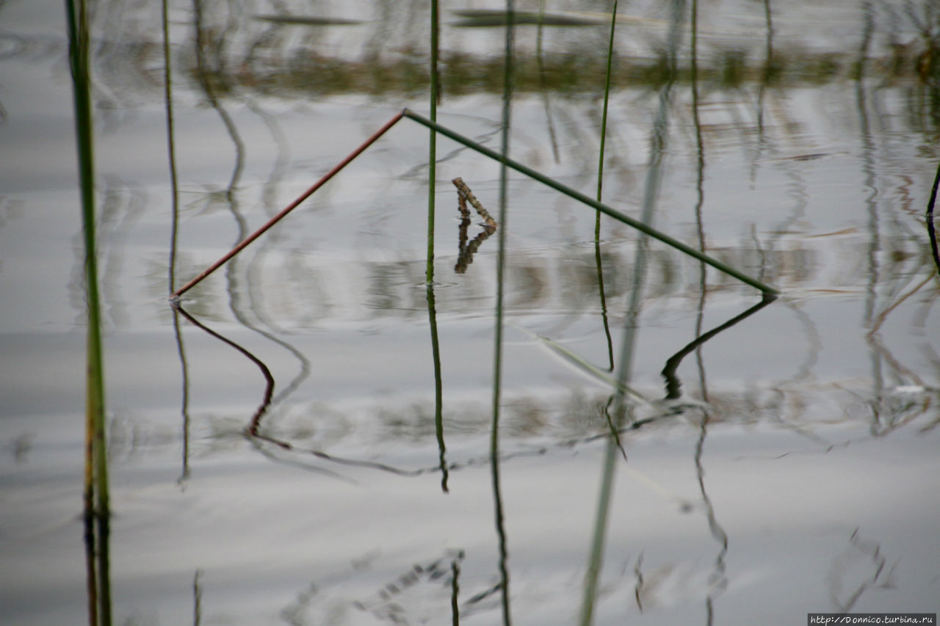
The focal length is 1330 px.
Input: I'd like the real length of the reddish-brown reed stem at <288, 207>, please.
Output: 266 mm
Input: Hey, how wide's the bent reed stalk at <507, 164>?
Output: 8 mm
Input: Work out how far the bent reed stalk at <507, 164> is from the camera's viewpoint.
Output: 959 mm
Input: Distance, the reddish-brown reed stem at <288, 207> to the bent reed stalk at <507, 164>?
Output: 284 mm
